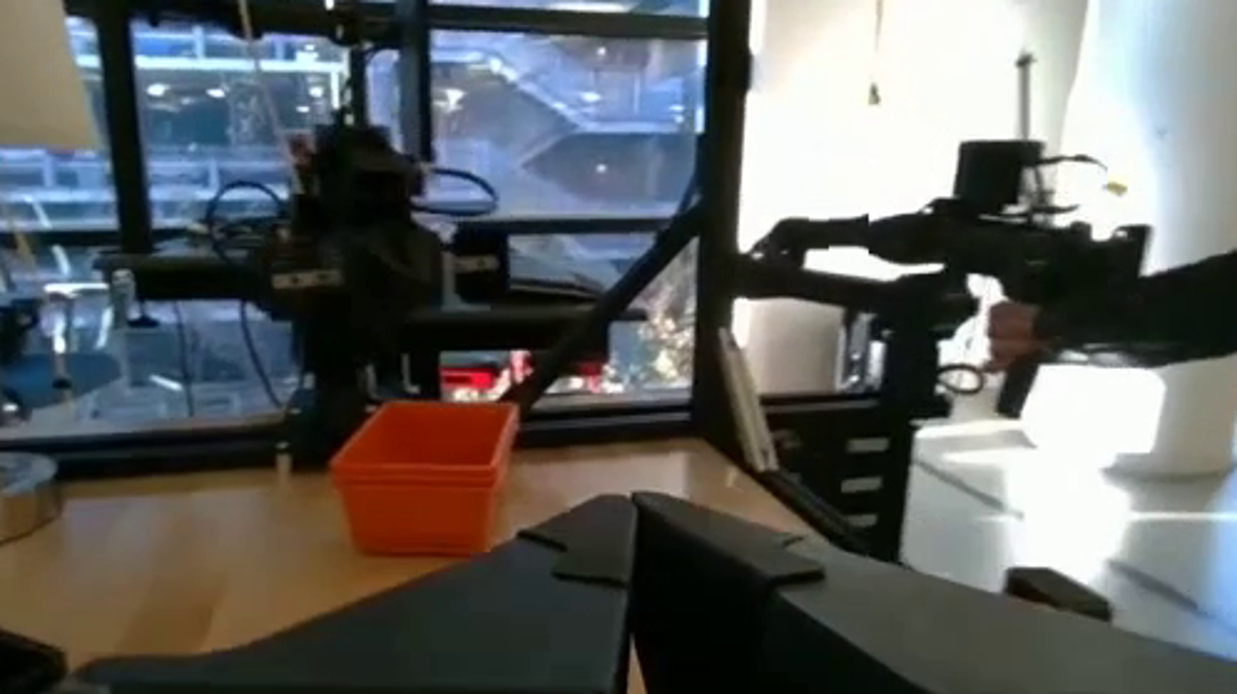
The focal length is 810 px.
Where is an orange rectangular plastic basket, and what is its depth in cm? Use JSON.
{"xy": [419, 468], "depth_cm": 56.5}
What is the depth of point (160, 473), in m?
0.754
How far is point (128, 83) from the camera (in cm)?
108.4
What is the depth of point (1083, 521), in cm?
276.5
